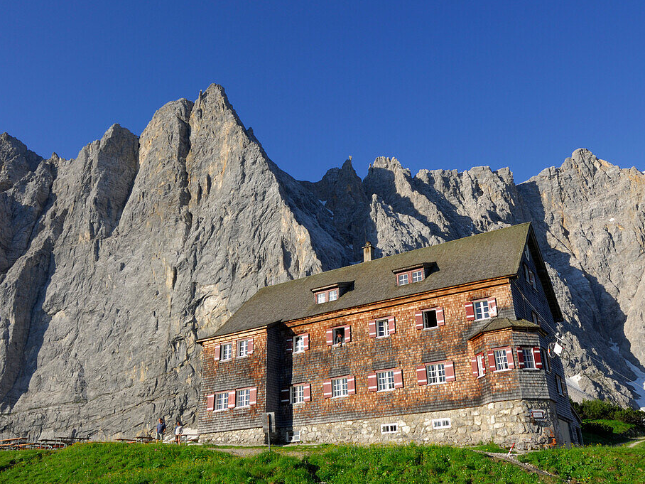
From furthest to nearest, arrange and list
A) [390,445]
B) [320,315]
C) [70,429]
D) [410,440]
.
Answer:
[70,429] > [320,315] > [410,440] > [390,445]

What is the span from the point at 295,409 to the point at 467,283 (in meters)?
14.8

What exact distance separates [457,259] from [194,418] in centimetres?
4950

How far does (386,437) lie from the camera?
111 ft

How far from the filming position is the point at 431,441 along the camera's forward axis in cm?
3198

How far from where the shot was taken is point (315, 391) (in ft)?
124

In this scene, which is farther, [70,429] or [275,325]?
[70,429]

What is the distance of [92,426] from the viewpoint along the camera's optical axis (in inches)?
3141

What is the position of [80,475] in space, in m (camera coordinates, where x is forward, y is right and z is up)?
(25.61, -11.01, -10.69)

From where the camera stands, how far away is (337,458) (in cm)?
2311

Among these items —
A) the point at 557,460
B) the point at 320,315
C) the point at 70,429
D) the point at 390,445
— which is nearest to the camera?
the point at 557,460

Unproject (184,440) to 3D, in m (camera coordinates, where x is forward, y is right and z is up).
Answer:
(40.17, -9.94, -14.35)

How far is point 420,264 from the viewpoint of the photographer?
38207mm

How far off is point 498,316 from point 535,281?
9.04 m

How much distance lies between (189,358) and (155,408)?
8018 mm

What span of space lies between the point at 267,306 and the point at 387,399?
13.9m

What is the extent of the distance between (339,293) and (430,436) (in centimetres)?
1249

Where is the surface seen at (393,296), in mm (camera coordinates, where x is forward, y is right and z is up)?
(36785, 4783, -3725)

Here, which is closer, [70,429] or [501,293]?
[501,293]

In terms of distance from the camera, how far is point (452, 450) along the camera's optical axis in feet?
75.6

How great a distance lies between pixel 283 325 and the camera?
40.5 m

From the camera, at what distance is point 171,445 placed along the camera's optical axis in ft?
102
